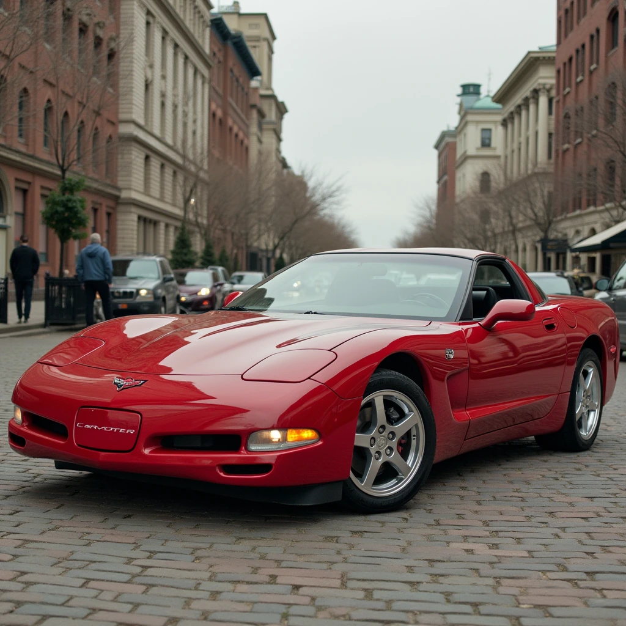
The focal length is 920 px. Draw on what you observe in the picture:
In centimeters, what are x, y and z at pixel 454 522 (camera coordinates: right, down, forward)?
(68, 101, 443)

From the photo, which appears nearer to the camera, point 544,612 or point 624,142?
point 544,612

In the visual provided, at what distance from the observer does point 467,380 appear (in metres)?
5.15

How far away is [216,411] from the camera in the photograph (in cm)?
405

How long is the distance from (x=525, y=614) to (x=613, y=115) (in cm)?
3358

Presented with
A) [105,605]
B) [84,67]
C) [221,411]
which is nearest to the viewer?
[105,605]

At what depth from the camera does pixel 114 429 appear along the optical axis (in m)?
4.15

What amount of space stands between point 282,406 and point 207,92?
67619 mm

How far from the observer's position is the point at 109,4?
42969 millimetres

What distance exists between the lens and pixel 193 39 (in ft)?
203

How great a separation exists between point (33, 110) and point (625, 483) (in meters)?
24.8

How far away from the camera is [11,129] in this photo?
106 feet

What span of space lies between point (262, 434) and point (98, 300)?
753 inches

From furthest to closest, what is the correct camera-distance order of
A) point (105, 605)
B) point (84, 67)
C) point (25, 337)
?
point (84, 67)
point (25, 337)
point (105, 605)

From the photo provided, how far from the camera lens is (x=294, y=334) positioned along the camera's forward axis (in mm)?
4691

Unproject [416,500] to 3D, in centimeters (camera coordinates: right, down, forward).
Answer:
(54, 99, 486)

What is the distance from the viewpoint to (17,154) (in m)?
32.7

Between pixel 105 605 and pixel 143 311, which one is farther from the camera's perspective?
pixel 143 311

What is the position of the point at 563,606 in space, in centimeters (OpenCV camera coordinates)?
(89, 104, 326)

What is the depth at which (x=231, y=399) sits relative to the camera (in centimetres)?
409

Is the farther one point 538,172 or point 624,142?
point 538,172

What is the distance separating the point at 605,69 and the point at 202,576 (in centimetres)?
4754

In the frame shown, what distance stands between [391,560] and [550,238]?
48.1 m
